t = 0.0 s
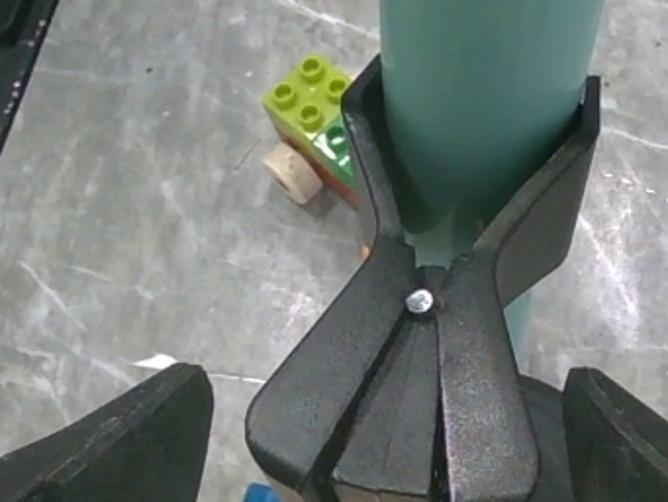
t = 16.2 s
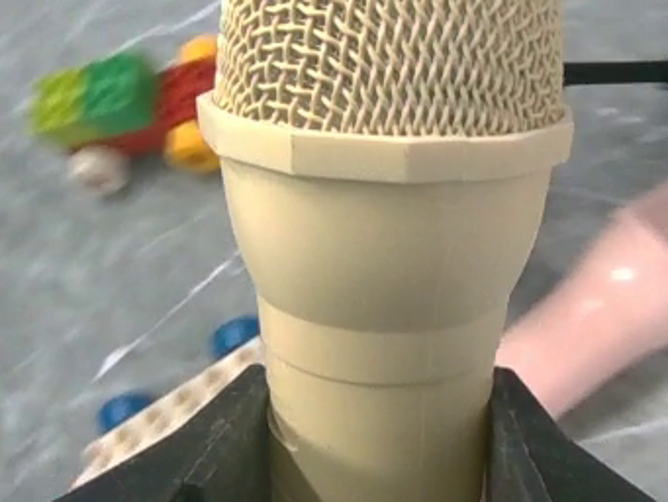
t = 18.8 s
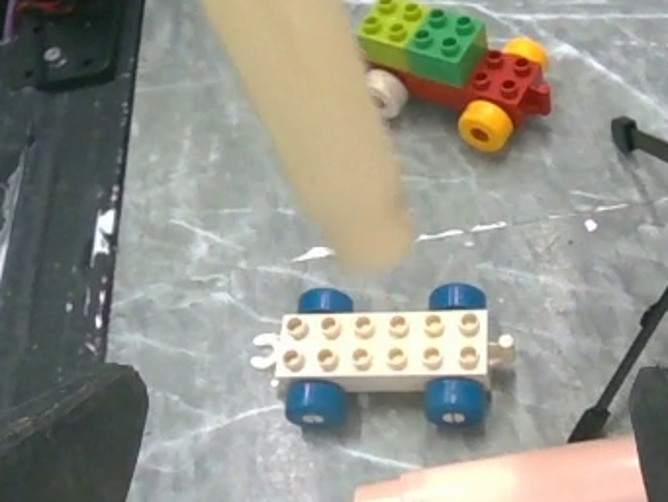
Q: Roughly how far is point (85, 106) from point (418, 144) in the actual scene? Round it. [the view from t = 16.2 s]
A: 35 cm
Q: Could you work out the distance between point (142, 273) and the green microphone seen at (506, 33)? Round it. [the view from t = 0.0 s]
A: 29 cm
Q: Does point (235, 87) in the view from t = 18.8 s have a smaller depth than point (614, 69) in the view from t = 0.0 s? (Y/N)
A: N
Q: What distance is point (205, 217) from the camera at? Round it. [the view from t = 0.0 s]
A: 40 cm
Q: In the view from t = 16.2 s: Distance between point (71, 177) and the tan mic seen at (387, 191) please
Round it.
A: 42 cm
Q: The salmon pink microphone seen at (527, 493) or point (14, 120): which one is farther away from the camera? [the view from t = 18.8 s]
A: point (14, 120)
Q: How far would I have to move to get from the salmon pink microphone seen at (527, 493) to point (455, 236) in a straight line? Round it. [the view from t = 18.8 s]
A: 15 cm
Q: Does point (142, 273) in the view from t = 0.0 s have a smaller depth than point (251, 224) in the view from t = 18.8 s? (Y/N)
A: Y
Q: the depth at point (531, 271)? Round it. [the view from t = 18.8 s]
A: 41 cm
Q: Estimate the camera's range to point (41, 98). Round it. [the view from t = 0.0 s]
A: 45 cm
